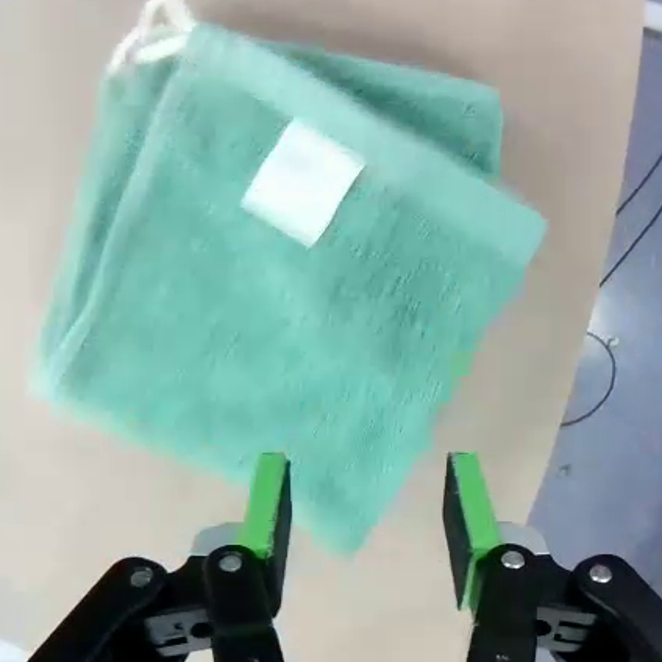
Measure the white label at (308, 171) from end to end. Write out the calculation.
Physical span: about 3.6 cm
Edges: (275, 227), (329, 137)
Span in the image = sqrt((329 - 275)^2 + (227 - 137)^2) = 105 px
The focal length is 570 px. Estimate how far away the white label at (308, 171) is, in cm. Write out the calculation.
Distance from the camera = focal length * physical span / span in the image = 570 * 3.6 / 105 = 19.5 cm
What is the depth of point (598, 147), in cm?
22.6
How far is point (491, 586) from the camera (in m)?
0.093
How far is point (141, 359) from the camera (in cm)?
22.2
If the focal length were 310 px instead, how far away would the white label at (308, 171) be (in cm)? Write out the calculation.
Distance from the camera = focal length * physical span / span in the image = 310 * 3.6 / 105 = 10.6 cm
